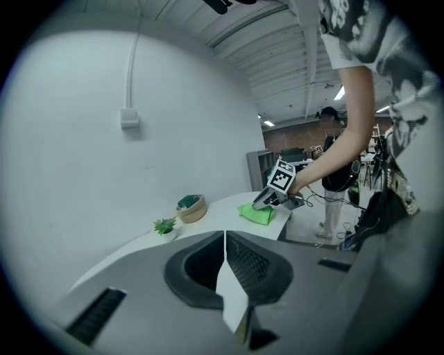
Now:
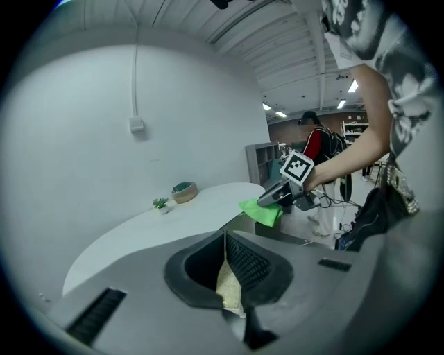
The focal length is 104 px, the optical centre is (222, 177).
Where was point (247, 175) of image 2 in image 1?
[249, 183]
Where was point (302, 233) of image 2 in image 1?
[307, 237]
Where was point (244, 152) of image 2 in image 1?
[245, 159]
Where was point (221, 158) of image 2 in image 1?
[226, 166]
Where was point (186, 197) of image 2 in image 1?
[196, 214]
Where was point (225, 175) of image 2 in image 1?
[230, 184]
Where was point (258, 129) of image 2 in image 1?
[255, 136]
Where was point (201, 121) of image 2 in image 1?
[205, 124]
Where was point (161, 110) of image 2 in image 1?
[160, 106]
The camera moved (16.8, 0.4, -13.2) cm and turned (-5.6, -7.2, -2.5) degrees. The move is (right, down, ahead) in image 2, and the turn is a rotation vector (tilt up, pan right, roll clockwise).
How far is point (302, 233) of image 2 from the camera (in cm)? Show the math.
Match in image 1: (307, 237)
Lens distortion: too large to triangulate
Depth ≈ 120.6 cm
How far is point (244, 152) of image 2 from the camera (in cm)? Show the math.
Match in image 1: (245, 159)
Lens distortion: small
Corrected for the turn = (245, 159) rotated by (5.6, 7.2, 2.5) degrees = (261, 149)
Disparity in x = 261 - 244 = 17 px
Pixels from centre = 261 - 222 = 39 px
Depth = (focal length · move right - pixels from centre · move ahead) / disparity = (104 · 16.8 - 39 · (-13.2)) / 17 = (1747.2 - (-514.8)) / 17 = 2262 / 17 = 133.1 cm
